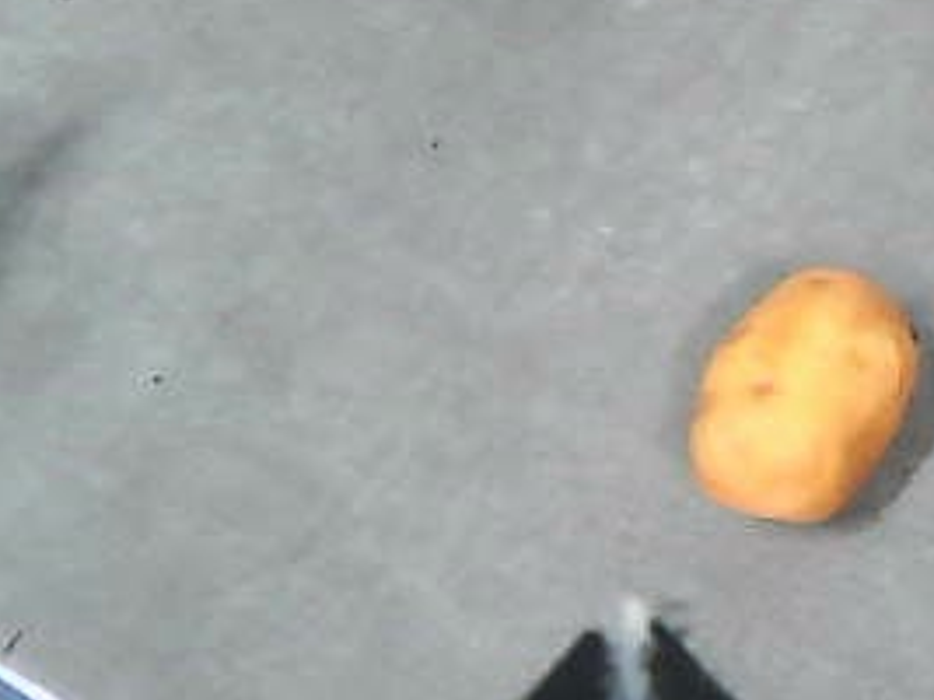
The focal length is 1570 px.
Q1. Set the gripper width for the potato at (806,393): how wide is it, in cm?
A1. 6.1

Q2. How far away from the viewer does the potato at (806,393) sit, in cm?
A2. 48.2

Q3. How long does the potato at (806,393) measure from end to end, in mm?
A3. 86

